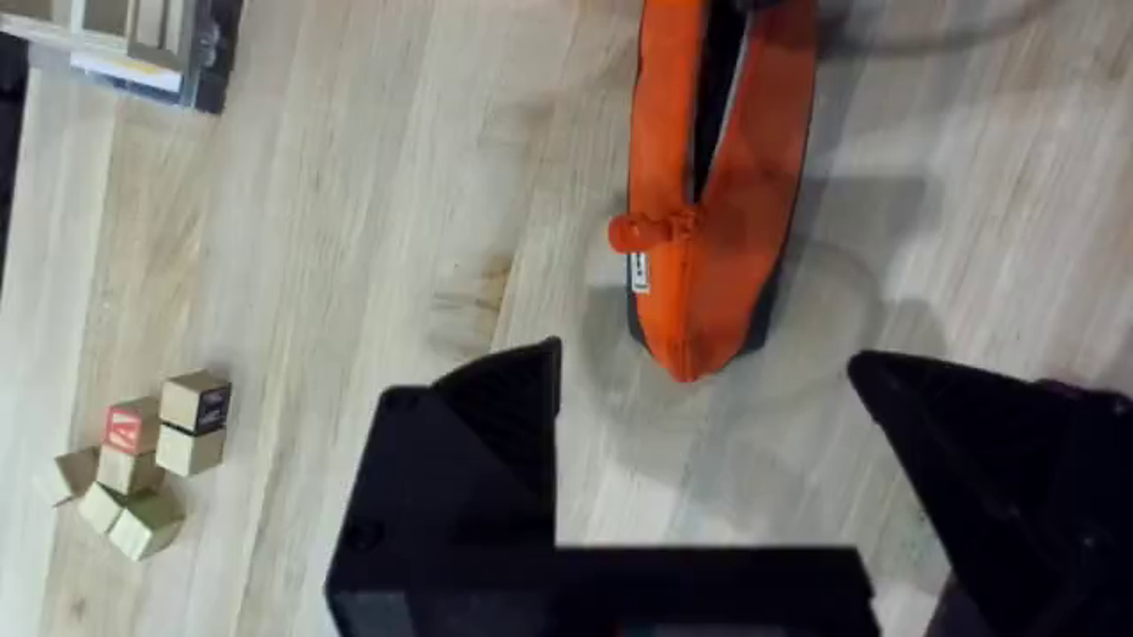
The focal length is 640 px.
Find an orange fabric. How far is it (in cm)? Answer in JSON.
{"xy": [710, 241], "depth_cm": 28.0}
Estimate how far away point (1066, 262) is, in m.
0.324
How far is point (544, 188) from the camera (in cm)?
39.0
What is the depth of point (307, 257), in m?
0.437
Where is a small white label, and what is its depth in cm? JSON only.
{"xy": [639, 291], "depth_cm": 33.1}
